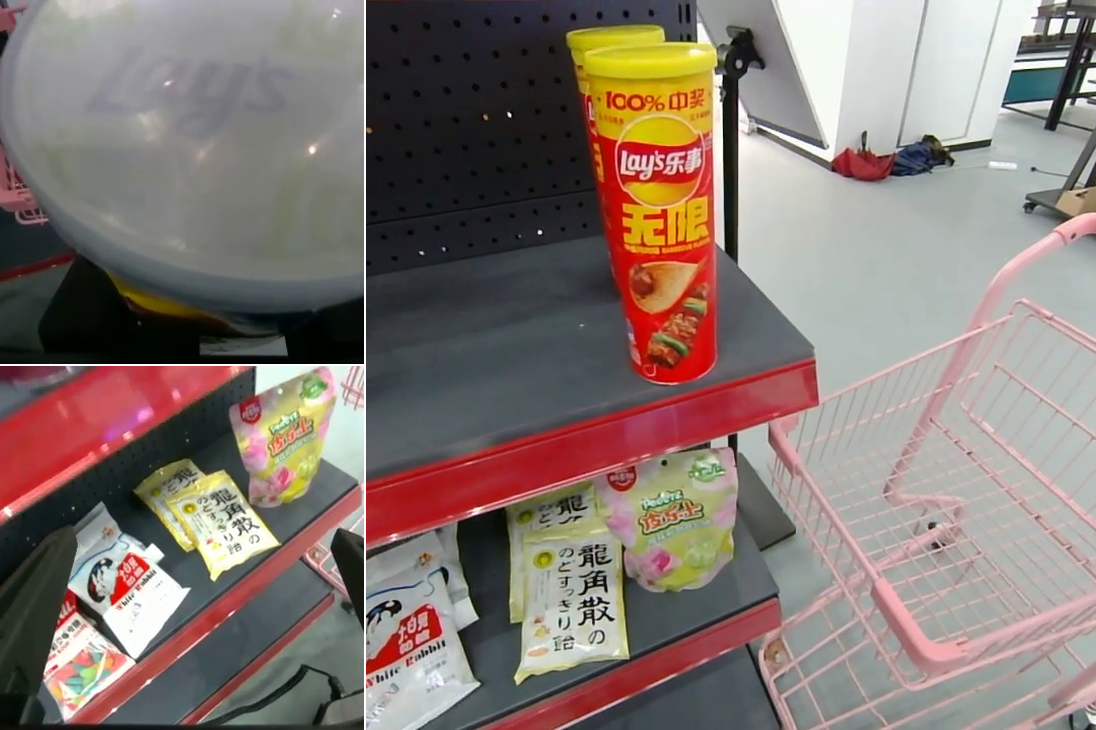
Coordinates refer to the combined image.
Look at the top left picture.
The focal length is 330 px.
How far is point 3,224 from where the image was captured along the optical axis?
0.917m

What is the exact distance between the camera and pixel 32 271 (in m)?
0.898

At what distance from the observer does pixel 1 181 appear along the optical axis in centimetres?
33.4

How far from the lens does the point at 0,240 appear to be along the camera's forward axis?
0.904 meters

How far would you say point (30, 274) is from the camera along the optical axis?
916 millimetres
